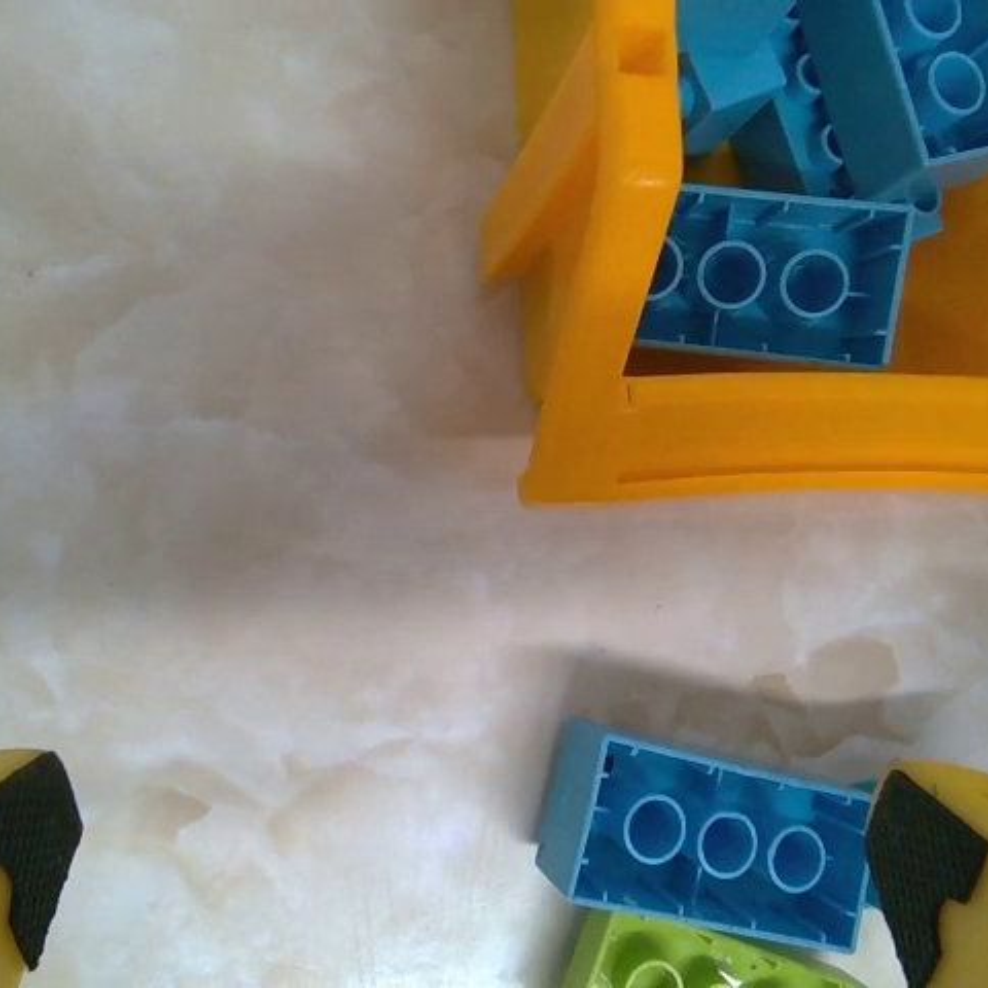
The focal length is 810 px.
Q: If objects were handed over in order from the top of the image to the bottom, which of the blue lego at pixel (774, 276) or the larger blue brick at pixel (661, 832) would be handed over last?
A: the larger blue brick
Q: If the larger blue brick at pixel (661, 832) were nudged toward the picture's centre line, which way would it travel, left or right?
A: left
